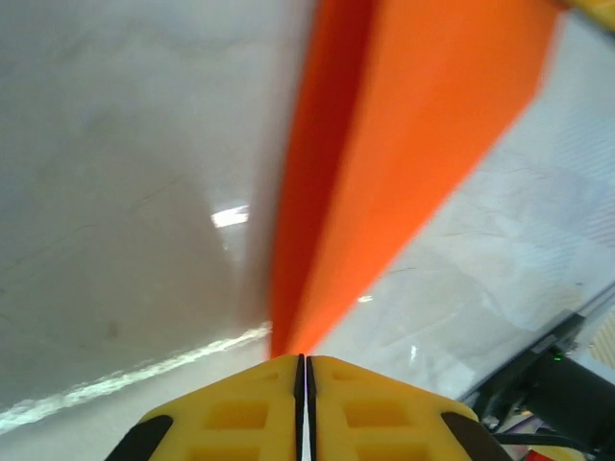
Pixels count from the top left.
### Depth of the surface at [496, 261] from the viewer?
I'd say 197 mm.

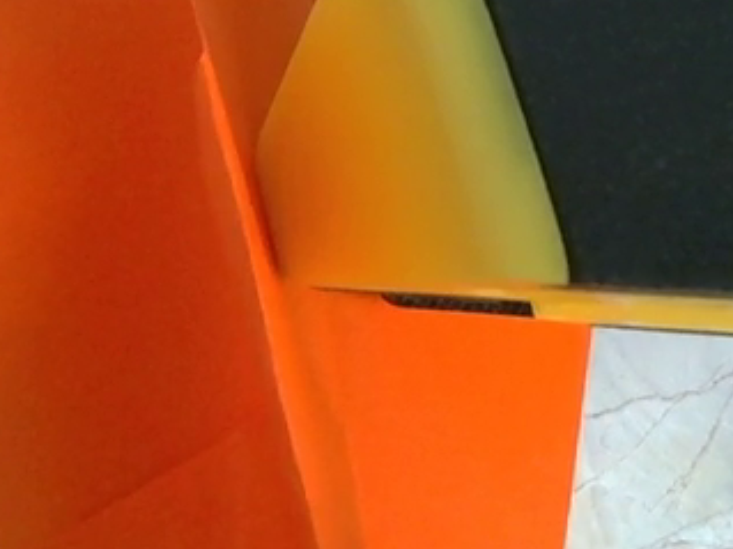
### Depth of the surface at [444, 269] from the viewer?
I'd say 66 mm.

